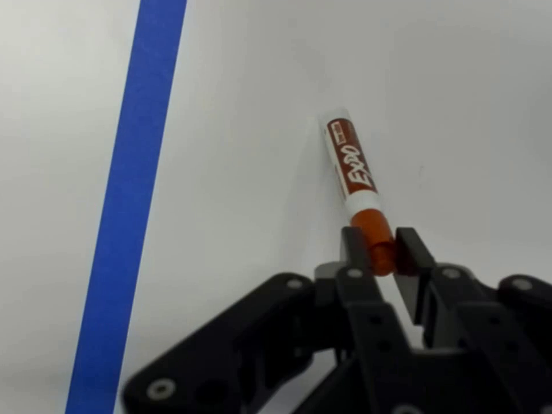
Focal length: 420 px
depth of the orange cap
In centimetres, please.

17.5cm.

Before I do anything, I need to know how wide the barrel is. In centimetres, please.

1.6cm.

